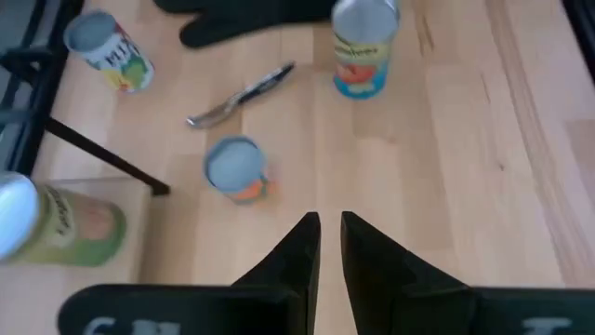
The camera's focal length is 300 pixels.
Input: vertical offset, wrist-cam image, gripper line to the silvery-topped can at pixel (96, 37)
Output: up by 8.4 centimetres
Input: In this image, is the metal utensil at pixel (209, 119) less than 20 centimetres from the tips of the fingers?
Output: no
Input: Could you work out how far sideways the hand must move to line up with the silvery-topped can at pixel (96, 37)?
Output: left by 25.7 centimetres
Input: how far forward along the tool axis is the silvery-topped can at pixel (96, 37) relative to the finger tips
Output: 29.4 centimetres
